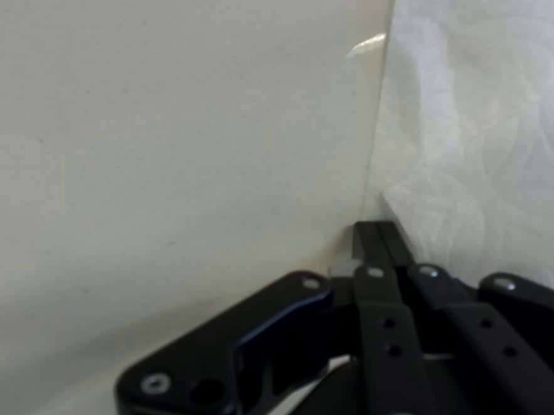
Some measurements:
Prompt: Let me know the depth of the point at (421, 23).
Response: 14.3 centimeters.

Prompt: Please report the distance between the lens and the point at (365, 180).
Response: 16.5 centimeters.

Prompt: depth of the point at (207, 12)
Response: 14.2 centimeters.

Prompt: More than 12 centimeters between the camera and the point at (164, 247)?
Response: Yep.

